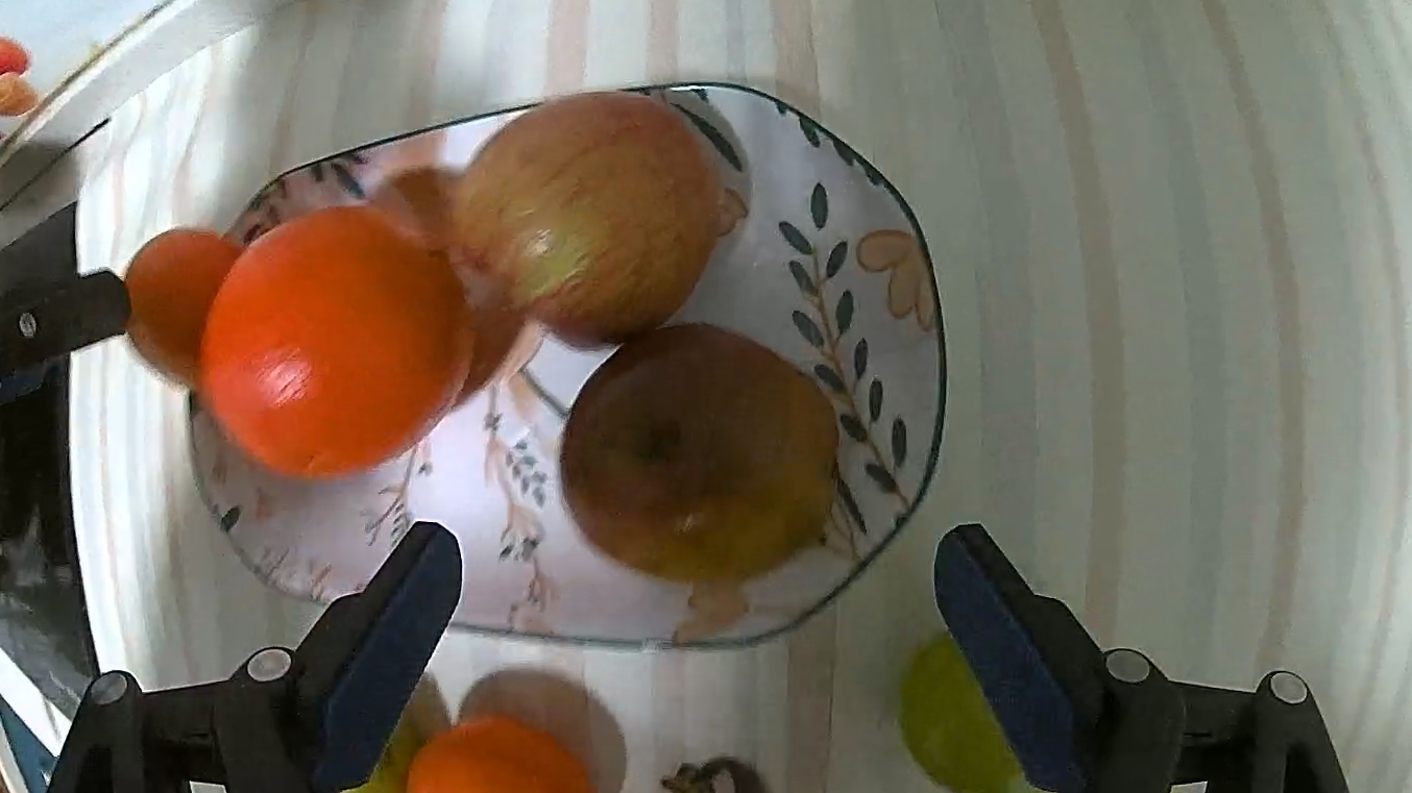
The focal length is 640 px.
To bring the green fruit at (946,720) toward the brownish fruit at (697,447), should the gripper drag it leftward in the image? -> yes
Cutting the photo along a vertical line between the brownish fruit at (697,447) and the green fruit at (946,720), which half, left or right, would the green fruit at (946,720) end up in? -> right
